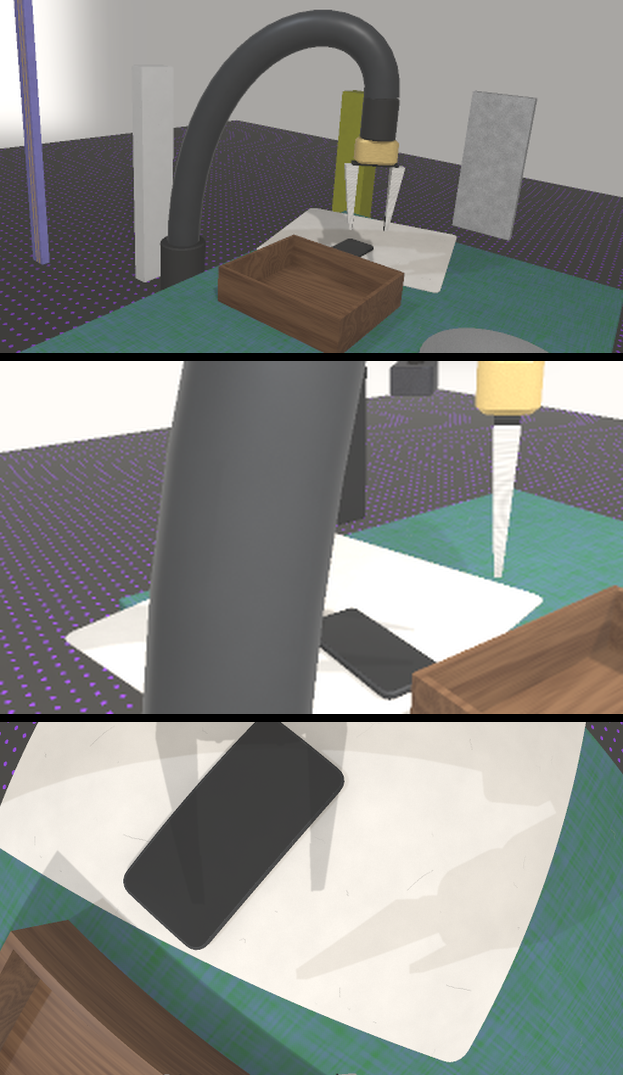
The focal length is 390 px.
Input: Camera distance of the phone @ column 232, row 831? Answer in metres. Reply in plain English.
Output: Around 0.221 m.
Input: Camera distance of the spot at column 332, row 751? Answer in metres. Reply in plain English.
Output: The camera is 0.231 m from the spot at column 332, row 751.
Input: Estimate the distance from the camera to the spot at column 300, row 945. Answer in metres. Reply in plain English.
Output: 0.235 m or so.
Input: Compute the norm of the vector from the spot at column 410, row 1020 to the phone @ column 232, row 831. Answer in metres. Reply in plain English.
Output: approx 0.165 m
